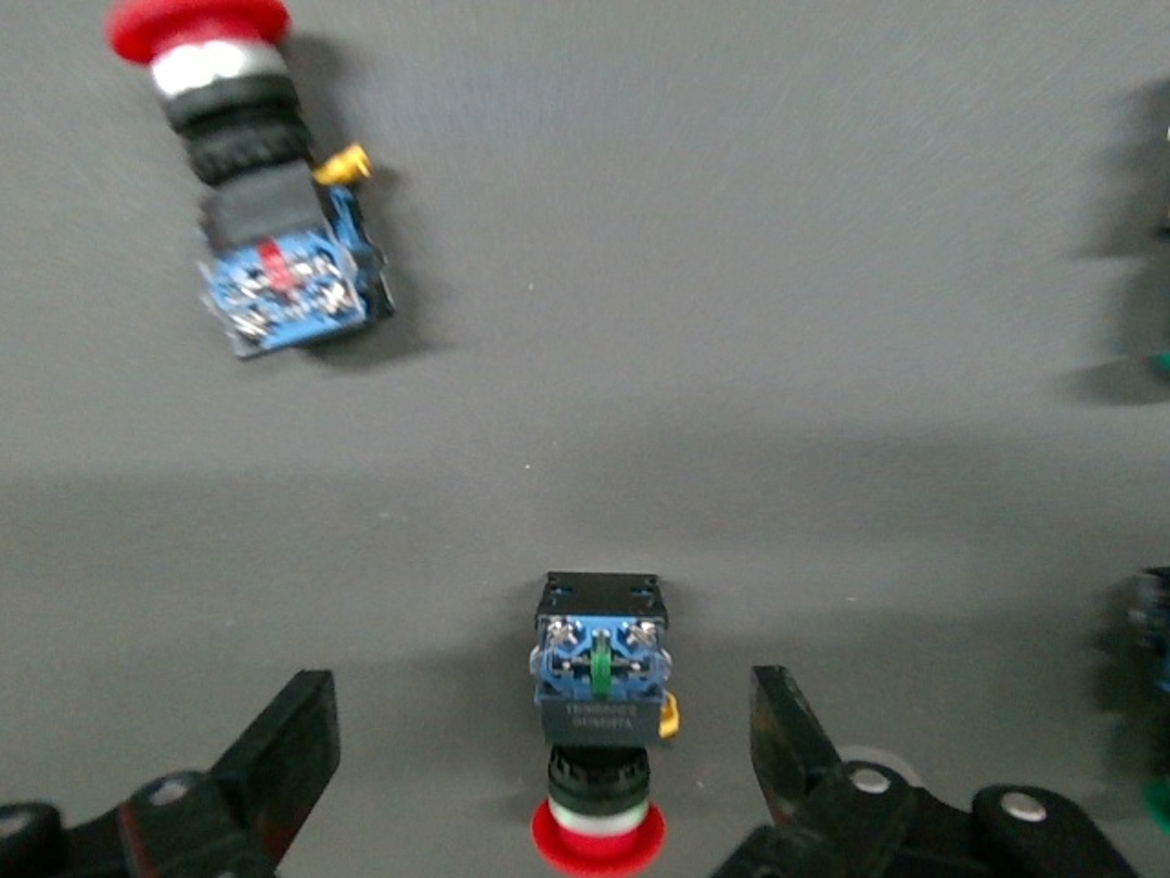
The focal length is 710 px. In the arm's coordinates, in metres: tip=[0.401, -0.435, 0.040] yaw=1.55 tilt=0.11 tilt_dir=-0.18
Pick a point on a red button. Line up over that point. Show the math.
Red button: pixel (600, 741)
Going straight down, the gripper lands at: (551, 673)
Error right in the image: about 0.012 m
Error up in the image: about -0.021 m
Image right, in the arm's axes = (cos(yaw), sin(yaw)) = (cos(1.55), sin(1.55)) = (0.021, 1.000)
Image up, in the arm's axes = (-sin(yaw), cos(yaw)) = (-1.000, 0.021)
Move = error right * image right + error up * image up = 0.012 * (0.021, 1.000) + (-0.021) * (-1.000, 0.021) = (0.021, 0.012) m
Goal = tip + move = (0.401, -0.435) + (0.021, 0.012) = (0.422, -0.423) m
Length of the move = sqrt(0.021^2 + 0.012^2) = 0.024 m
Lined up already (within 0.02 m)? 0.024 >= 0.02, so no
